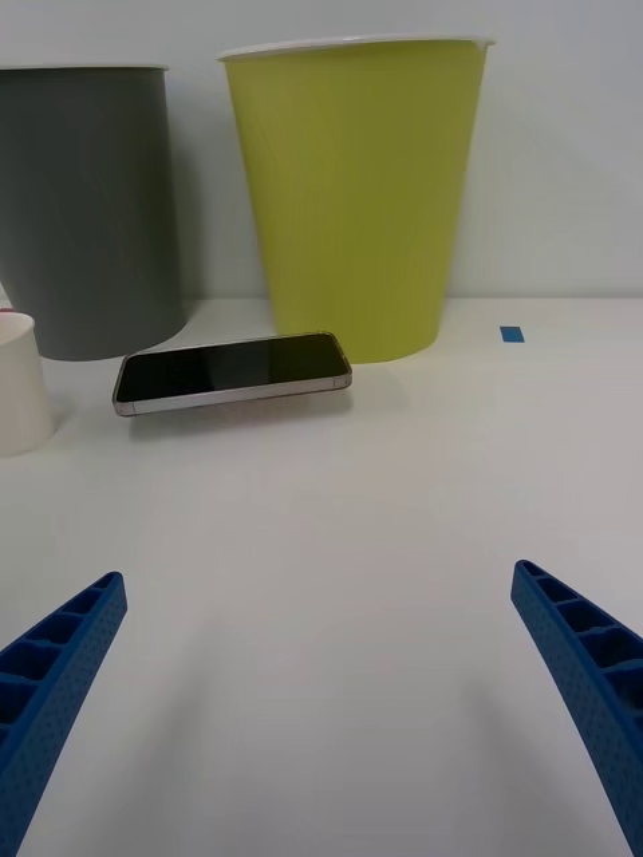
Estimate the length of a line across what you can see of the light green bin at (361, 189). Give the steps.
Physical size: about 22.9 cm
Opposite edges: (354, 40), (379, 362)
Apparent size = sqrt((379 - 354)^2 + (362 - 40)^2) = 323 px
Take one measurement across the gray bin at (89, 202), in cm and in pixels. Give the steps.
Physical size: about 22.9 cm
Opposite edges: (72, 67), (99, 359)
Apparent size = sqrt((99 - 72)^2 + (359 - 67)^2) = 293 px
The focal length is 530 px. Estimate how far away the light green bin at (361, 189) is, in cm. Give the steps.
Depth = focal length * physical size / apparent size = 530 * 22.9 / 323 = 37.6 cm
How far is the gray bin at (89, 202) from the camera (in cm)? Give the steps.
Depth = focal length * physical size / apparent size = 530 * 22.9 / 293 = 41.4 cm
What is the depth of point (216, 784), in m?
0.182
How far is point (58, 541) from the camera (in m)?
0.288
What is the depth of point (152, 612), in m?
0.245
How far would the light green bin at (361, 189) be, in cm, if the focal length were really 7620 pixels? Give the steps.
Depth = focal length * physical size / apparent size = 7620 * 22.9 / 323 = 540.2 cm
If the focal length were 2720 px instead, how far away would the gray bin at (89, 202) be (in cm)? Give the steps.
Depth = focal length * physical size / apparent size = 2720 * 22.9 / 293 = 212.6 cm
